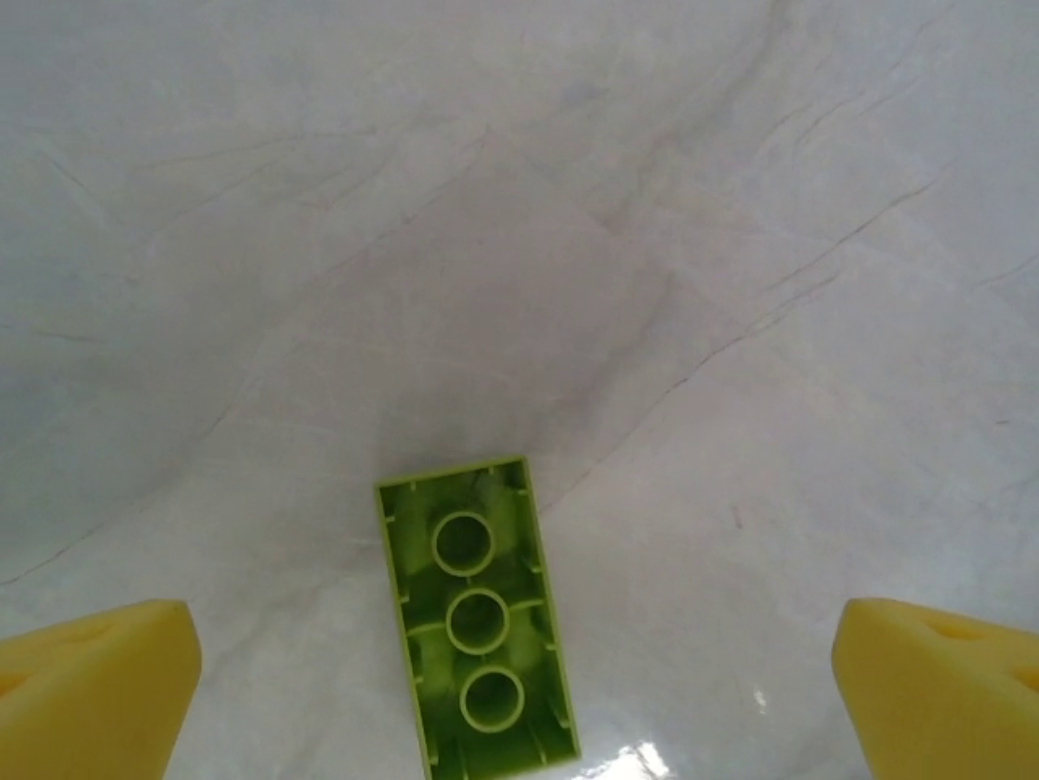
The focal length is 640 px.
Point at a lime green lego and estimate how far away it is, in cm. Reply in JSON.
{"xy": [460, 527], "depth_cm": 13.2}
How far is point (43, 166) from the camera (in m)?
0.140
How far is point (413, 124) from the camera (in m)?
0.155
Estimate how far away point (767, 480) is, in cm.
16.5
